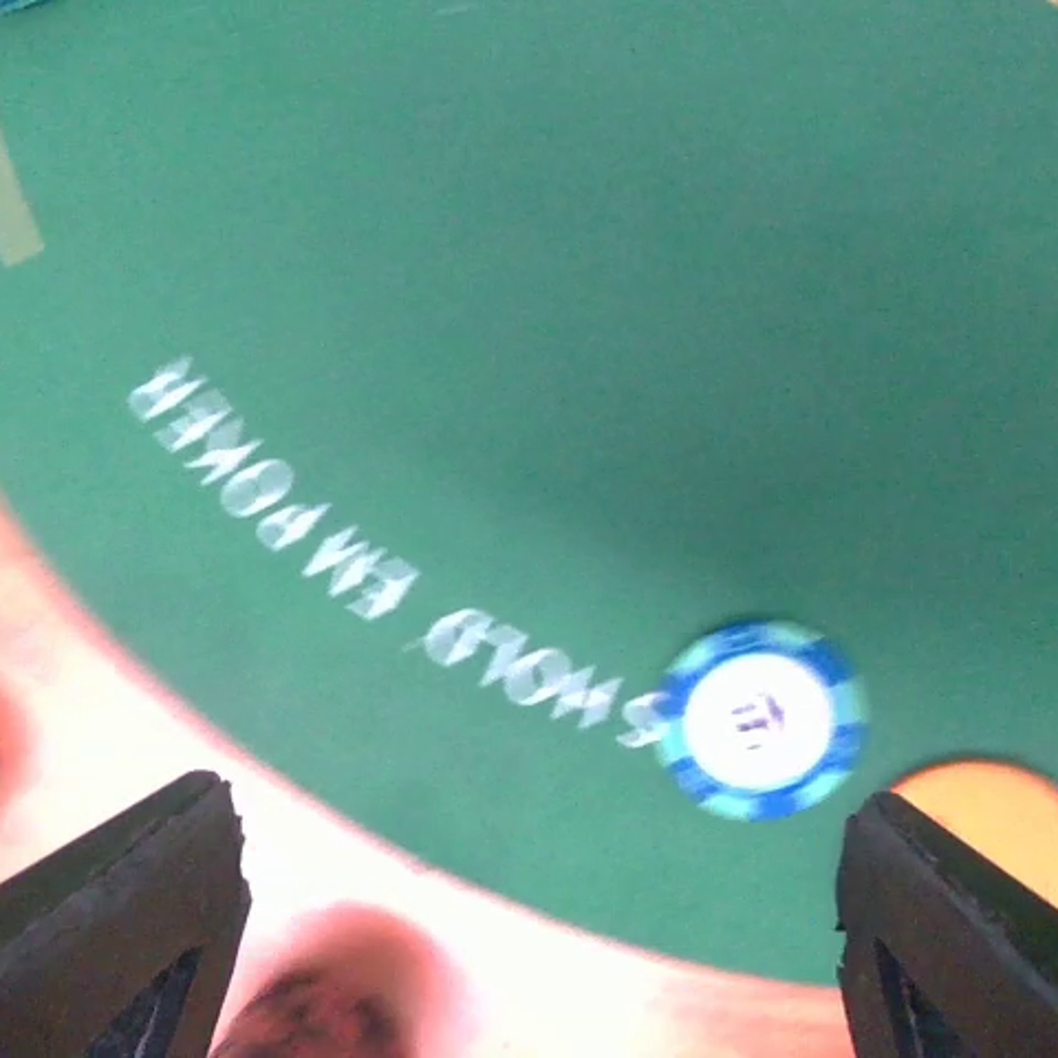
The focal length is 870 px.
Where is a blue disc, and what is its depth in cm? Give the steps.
Position in the image: (761, 699)
Edge pixels: (666, 721), (865, 721)
Size in pixels = 865 − 666 = 199 px
Actual size ≈ 4.0 cm
Distance from the camera = focal length × actual size / size in pixels = 870 × 4.0 / 199 = 17.5 cm
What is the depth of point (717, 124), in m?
0.172
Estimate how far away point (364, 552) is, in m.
0.183
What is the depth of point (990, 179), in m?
0.168
